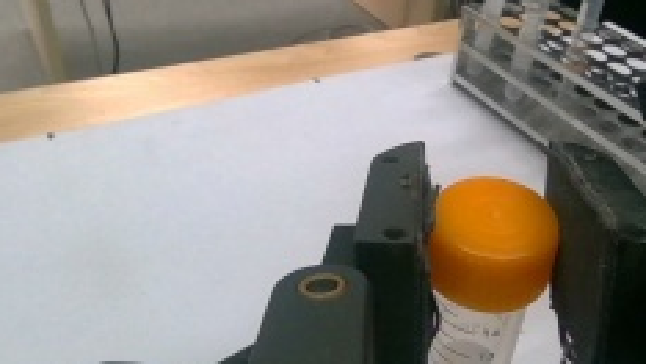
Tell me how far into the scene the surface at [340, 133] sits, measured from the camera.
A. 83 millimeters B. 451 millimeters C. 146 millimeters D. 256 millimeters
B. 451 millimeters
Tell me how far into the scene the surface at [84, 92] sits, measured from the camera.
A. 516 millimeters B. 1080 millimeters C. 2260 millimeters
A. 516 millimeters
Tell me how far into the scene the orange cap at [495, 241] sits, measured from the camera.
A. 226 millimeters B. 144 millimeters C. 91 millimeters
C. 91 millimeters
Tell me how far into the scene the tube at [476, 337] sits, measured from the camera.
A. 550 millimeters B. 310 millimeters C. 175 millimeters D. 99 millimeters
D. 99 millimeters
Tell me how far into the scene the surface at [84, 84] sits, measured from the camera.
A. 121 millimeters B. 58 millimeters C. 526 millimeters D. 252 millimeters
C. 526 millimeters
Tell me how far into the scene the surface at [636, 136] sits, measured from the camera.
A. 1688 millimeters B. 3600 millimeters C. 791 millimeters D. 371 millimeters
D. 371 millimeters
